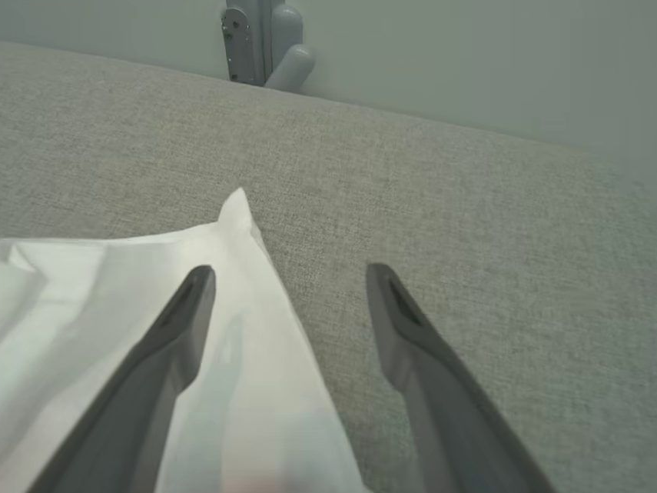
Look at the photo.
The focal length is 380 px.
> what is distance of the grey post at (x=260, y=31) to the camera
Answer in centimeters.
It's roughly 47.8 centimeters from the lens.
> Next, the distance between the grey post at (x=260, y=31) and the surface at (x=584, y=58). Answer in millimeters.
372 millimeters
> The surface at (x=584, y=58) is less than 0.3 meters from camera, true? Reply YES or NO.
NO.
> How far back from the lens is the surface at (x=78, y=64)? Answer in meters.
Roughly 0.207 meters.
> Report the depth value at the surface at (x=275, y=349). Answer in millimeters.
Looks like 138 millimeters.
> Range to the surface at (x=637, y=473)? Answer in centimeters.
It's 14.2 centimeters away.
